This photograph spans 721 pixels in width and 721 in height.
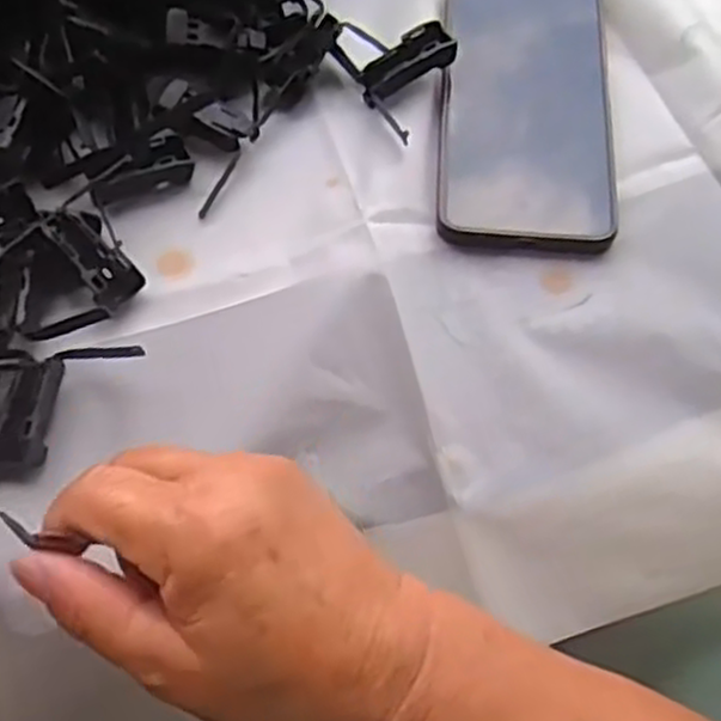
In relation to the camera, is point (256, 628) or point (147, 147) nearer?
point (256, 628)

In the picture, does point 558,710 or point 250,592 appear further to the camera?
point 558,710

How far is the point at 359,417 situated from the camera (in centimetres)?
34.9

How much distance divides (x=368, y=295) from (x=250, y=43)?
142mm

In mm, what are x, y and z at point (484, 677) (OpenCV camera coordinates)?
(37, 95, 271)

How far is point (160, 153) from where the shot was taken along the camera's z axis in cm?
39.9

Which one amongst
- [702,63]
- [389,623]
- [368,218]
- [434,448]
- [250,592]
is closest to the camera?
[250,592]

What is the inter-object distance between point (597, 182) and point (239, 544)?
0.808 ft

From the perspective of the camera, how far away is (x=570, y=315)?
0.376 m

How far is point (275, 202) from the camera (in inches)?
15.71

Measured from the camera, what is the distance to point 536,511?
1.112ft

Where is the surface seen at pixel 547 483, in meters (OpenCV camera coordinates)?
(0.071, 0.047, 0.343)

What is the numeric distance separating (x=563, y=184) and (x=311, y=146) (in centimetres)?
11.7

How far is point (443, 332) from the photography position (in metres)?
0.366

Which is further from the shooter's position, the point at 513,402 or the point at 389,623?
the point at 513,402

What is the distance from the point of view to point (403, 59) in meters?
0.412

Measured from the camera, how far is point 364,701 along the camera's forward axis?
0.841 feet

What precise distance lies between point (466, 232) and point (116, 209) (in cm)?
15.7

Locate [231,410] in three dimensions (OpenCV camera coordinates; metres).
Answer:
(-0.051, 0.020, 0.346)

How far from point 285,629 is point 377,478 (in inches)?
4.11

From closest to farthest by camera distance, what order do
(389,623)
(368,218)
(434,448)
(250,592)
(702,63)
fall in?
1. (250,592)
2. (389,623)
3. (434,448)
4. (368,218)
5. (702,63)

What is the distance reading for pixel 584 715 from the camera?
10.93 inches

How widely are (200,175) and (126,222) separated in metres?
0.041
